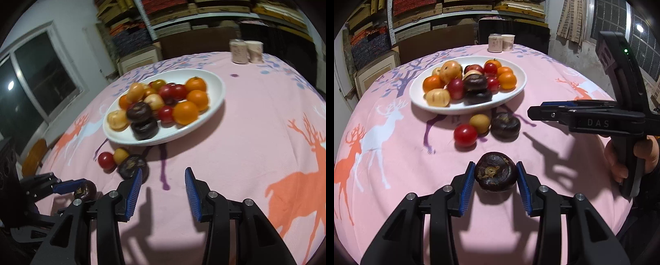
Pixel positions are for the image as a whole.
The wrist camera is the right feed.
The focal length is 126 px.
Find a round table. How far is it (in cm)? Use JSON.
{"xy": [568, 81], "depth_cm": 31.3}
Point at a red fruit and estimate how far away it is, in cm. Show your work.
Location: (464, 135)
Edges: (464, 123), (467, 147)
Size in the image = √((467 - 464)² + (147 - 123)²) = 24 px
True size ≈ 3.1 cm
Depth = focal length · true size / size in the image = 126 · 3.1 / 24 = 16.3 cm
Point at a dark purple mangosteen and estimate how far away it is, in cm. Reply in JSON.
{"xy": [495, 174], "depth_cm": 10.5}
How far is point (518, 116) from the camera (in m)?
0.209
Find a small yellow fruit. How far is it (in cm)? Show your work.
Location: (479, 123)
Edges: (474, 115), (488, 130)
Size in the image = √((488 - 474)² + (130 - 115)²) = 21 px
True size ≈ 2.9 cm
Depth = focal length · true size / size in the image = 126 · 2.9 / 21 = 17.4 cm
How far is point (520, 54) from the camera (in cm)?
47.8
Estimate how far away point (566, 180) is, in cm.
13.5
